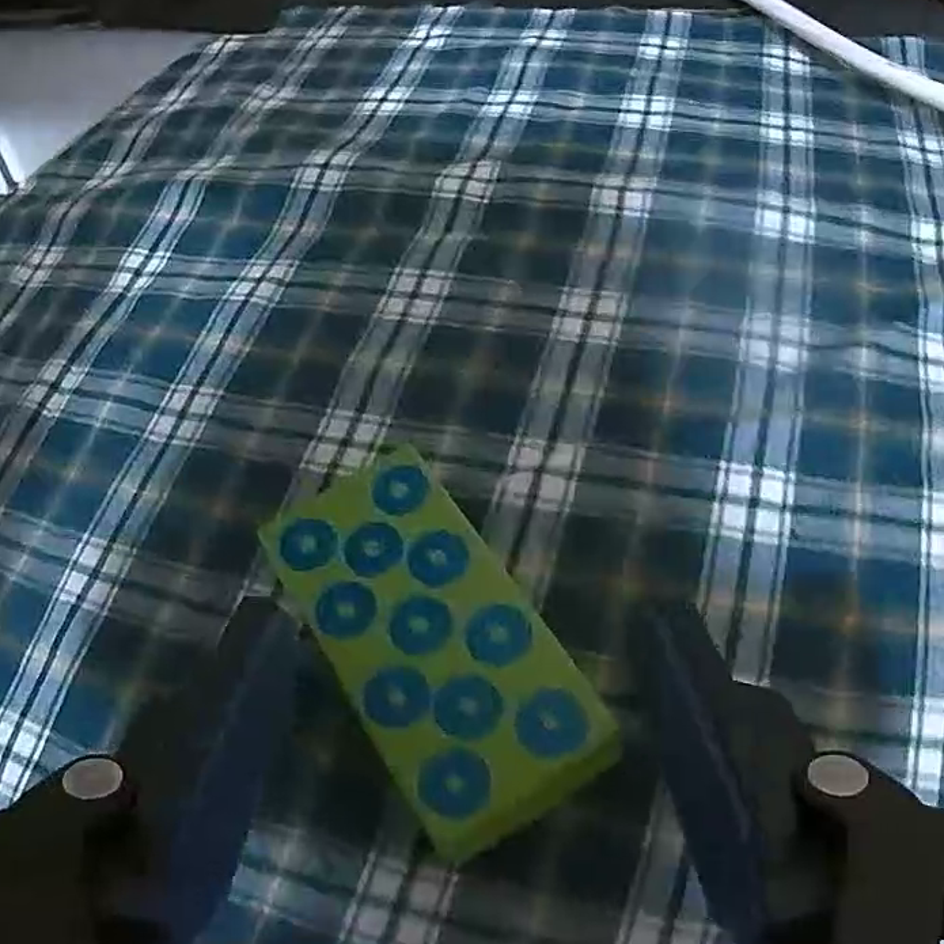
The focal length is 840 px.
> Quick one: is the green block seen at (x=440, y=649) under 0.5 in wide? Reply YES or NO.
NO.
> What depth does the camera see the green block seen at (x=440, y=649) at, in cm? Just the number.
11.5
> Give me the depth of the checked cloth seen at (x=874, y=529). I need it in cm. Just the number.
13.2
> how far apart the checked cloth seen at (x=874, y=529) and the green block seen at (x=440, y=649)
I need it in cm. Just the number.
7.7
